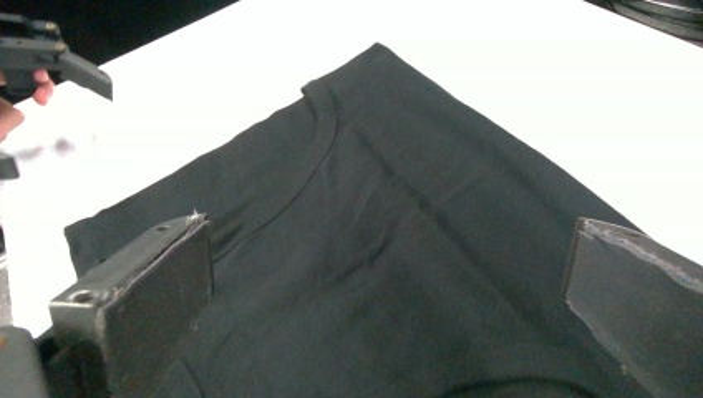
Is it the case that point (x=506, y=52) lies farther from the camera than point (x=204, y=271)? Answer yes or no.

Yes.

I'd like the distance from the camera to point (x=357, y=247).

0.246 m.

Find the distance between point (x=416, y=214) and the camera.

0.252 m.

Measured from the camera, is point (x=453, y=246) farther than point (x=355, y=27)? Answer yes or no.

No.

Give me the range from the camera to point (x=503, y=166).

0.264 m.

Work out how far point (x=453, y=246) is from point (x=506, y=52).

0.211 m.

